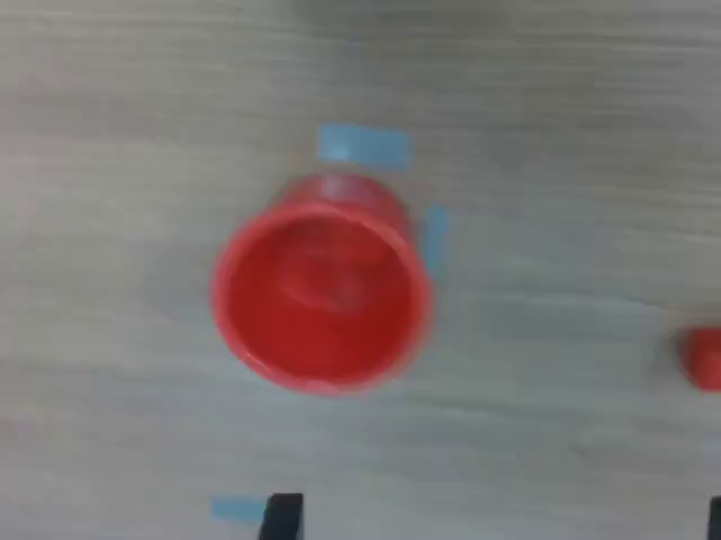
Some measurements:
Input: How much is the width of the blue tape scrap @ (344, 143) (cm)? Say it as you would aloud.
Output: two centimetres
Input: Give the true size of the blue tape scrap @ (344, 143) along its longest axis. Answer in cm. Say it as you would aloud.
Output: five centimetres
